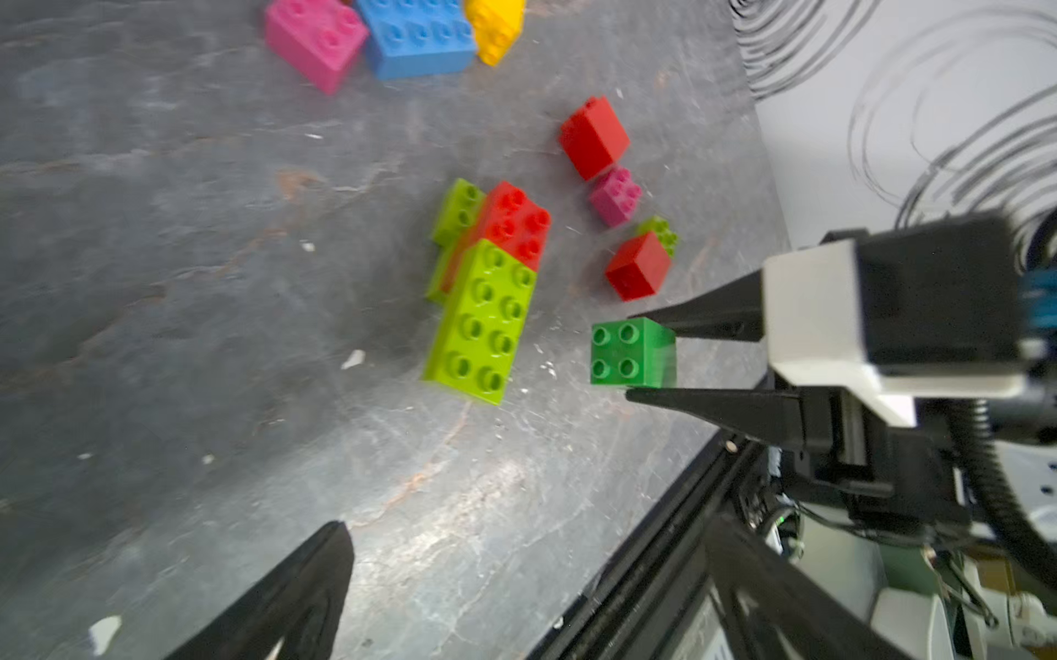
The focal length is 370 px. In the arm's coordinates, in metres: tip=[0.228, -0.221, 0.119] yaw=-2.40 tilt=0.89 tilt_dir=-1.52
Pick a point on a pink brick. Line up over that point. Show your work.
Pink brick: pixel (314, 40)
Spot straight below the gripper: (382, 474)
Error right in the image: about -0.049 m
Error up in the image: about 0.186 m
Image right, in the arm's axes = (cos(yaw), sin(yaw)) = (cos(-2.40), sin(-2.40)) = (-0.737, -0.675)
Image up, in the arm's axes = (-sin(yaw), cos(yaw)) = (0.675, -0.737)
Move = error right * image right + error up * image up = -0.049 * (-0.737, -0.675) + 0.186 * (0.675, -0.737) = (0.162, -0.104) m
New position = tip + move = (0.228, -0.221) + (0.162, -0.104) = (0.390, -0.325) m
Length of the move = sqrt(0.162^2 + (-0.104)^2) = 0.193 m
Lined up before moving (within 0.02 m)? 0.193 >= 0.02, so no
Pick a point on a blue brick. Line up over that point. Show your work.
Blue brick: pixel (420, 37)
Spot straight below the gripper: (382, 474)
Error right in the image: about -0.003 m
Error up in the image: about 0.213 m
Image right, in the arm's axes = (cos(yaw), sin(yaw)) = (cos(-2.40), sin(-2.40)) = (-0.737, -0.675)
Image up, in the arm's axes = (-sin(yaw), cos(yaw)) = (0.675, -0.737)
Move = error right * image right + error up * image up = -0.003 * (-0.737, -0.675) + 0.213 * (0.675, -0.737) = (0.146, -0.155) m
New position = tip + move = (0.228, -0.221) + (0.146, -0.155) = (0.374, -0.376) m
Length of the move = sqrt(0.146^2 + (-0.155)^2) = 0.213 m
Lined up before moving (within 0.02 m)? 0.213 >= 0.02, so no
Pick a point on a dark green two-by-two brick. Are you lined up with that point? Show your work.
Dark green two-by-two brick: pixel (614, 351)
Spot straight below the gripper: (382, 474)
Error right in the image: about 0.091 m
Error up in the image: about 0.058 m
Image right, in the arm's axes = (cos(yaw), sin(yaw)) = (cos(-2.40), sin(-2.40)) = (-0.737, -0.675)
Image up, in the arm's axes = (-sin(yaw), cos(yaw)) = (0.675, -0.737)
Move = error right * image right + error up * image up = 0.091 * (-0.737, -0.675) + 0.058 * (0.675, -0.737) = (-0.028, -0.104) m
New position = tip + move = (0.228, -0.221) + (-0.028, -0.104) = (0.200, -0.325) m
Length of the move = sqrt((-0.028)^2 + (-0.104)^2) = 0.108 m
Lined up (within 0.02 m)? 0.108 >= 0.02, so no
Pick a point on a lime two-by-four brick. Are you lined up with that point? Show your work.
Lime two-by-four brick: pixel (483, 319)
Spot straight below the gripper: (382, 474)
Error right in the image: about 0.020 m
Error up in the image: about 0.066 m
Image right, in the arm's axes = (cos(yaw), sin(yaw)) = (cos(-2.40), sin(-2.40)) = (-0.737, -0.675)
Image up, in the arm's axes = (-sin(yaw), cos(yaw)) = (0.675, -0.737)
Move = error right * image right + error up * image up = 0.020 * (-0.737, -0.675) + 0.066 * (0.675, -0.737) = (0.030, -0.062) m
New position = tip + move = (0.228, -0.221) + (0.030, -0.062) = (0.258, -0.283) m
Length of the move = sqrt(0.030^2 + (-0.062)^2) = 0.069 m
Lined up (within 0.02 m)? 0.069 >= 0.02, so no
